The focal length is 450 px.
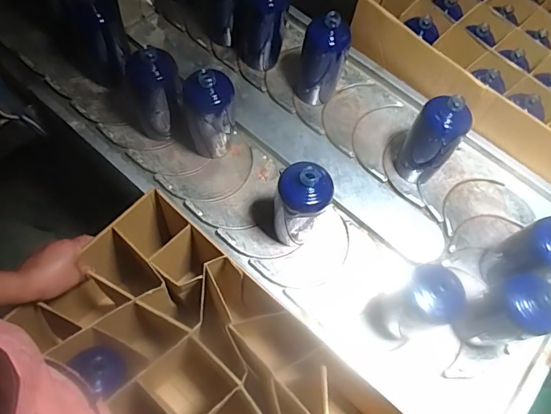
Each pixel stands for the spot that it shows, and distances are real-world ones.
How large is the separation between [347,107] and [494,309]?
1.567 ft

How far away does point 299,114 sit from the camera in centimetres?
90.0

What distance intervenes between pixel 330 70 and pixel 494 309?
1.727ft

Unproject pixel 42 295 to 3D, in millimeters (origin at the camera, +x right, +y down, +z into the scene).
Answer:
(-299, 114, 580)

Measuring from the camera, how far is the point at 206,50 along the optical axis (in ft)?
3.084

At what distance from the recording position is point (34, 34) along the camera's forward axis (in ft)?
3.012

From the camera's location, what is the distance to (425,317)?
61.6cm

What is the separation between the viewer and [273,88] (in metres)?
0.914

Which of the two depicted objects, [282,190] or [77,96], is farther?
[77,96]

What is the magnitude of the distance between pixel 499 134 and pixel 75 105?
0.814 meters

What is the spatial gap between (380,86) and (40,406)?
0.836 metres

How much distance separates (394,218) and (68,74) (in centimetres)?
69.3

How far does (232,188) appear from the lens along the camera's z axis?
2.678 feet

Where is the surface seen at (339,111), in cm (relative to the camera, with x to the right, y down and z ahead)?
(13.0, -19.4, 92.1)

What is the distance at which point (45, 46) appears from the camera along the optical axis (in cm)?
90.3

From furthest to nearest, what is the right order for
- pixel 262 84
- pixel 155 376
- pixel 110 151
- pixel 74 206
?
pixel 74 206 > pixel 262 84 > pixel 110 151 > pixel 155 376

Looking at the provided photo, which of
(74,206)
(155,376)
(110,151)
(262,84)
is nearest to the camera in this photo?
(155,376)

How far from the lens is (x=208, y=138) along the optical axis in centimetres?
82.5

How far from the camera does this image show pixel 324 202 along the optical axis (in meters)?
0.648

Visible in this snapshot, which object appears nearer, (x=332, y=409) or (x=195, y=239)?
(x=195, y=239)

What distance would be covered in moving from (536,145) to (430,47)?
0.898 ft

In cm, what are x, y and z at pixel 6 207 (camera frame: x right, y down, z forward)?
(-77.1, 0.2, 129.8)

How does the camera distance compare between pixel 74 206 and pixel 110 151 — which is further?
pixel 74 206
